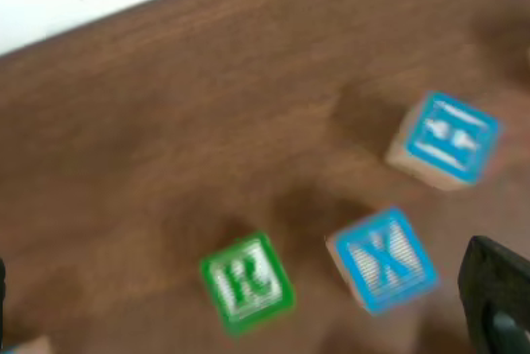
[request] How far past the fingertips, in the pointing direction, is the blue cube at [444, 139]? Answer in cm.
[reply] 8.8
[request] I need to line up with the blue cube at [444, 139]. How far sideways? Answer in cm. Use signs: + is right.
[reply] 9.5
